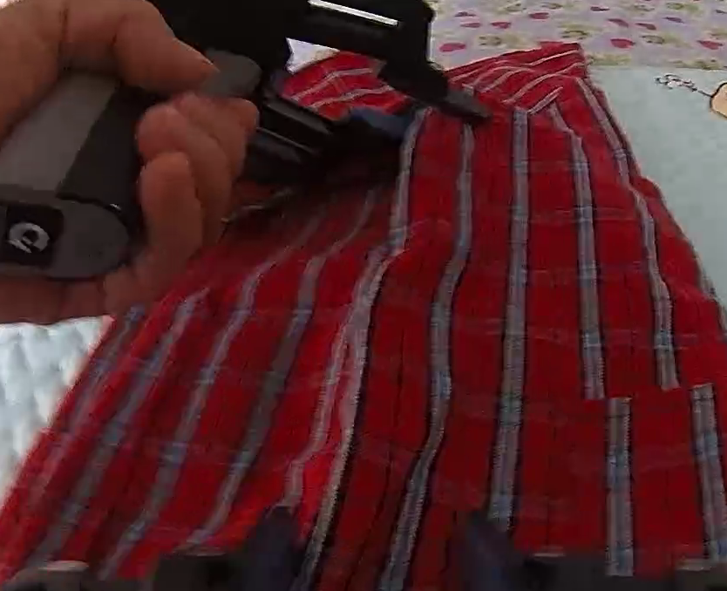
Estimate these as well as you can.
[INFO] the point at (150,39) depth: 0.14 metres
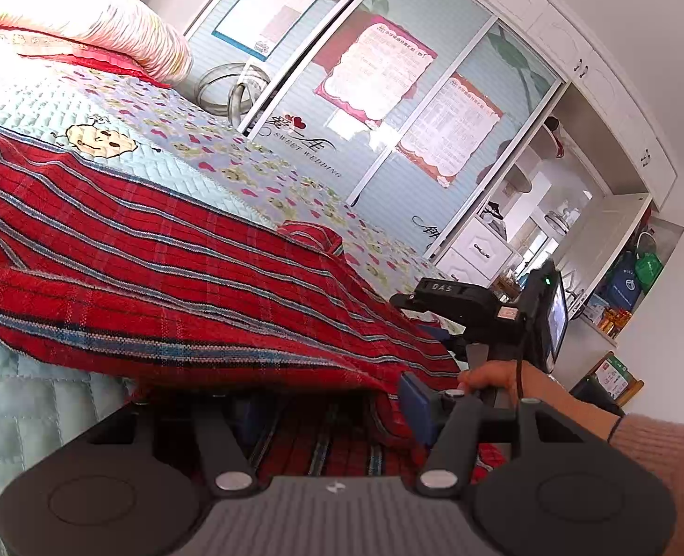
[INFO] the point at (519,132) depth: 1.81 metres
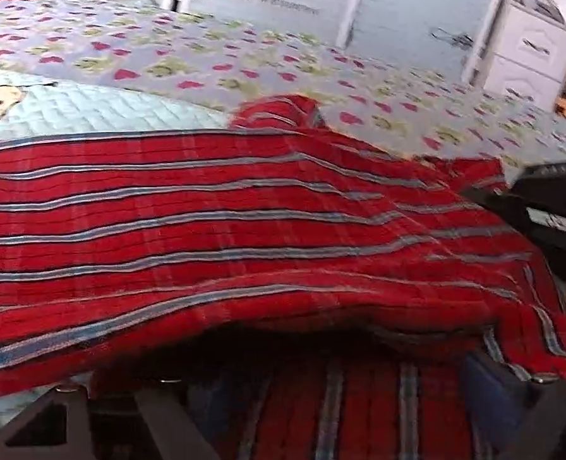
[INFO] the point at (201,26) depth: 0.84 metres
